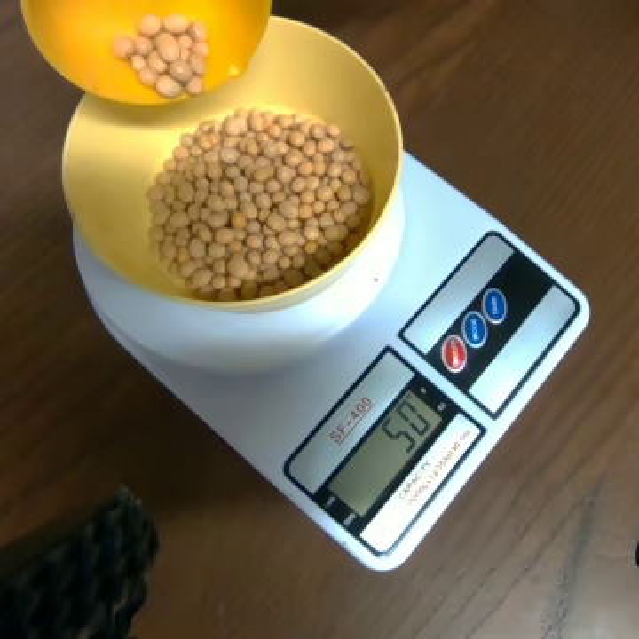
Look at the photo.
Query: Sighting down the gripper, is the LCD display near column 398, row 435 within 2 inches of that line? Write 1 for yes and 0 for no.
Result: 0
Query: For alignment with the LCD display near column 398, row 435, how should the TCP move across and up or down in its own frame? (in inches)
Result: left: 0.1 inches and down: 3.0 inches
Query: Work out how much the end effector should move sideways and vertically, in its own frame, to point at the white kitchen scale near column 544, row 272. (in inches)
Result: right: 2.6 inches and down: 1.0 inches
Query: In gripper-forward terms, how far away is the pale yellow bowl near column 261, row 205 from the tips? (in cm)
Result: approx. 15.8 centimeters
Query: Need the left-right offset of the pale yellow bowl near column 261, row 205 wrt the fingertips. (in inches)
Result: left: 2.2 inches
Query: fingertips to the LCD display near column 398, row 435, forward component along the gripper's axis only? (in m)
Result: approx. 0.124 meters
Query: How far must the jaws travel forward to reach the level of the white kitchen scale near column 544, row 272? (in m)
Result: approx. 0.177 meters
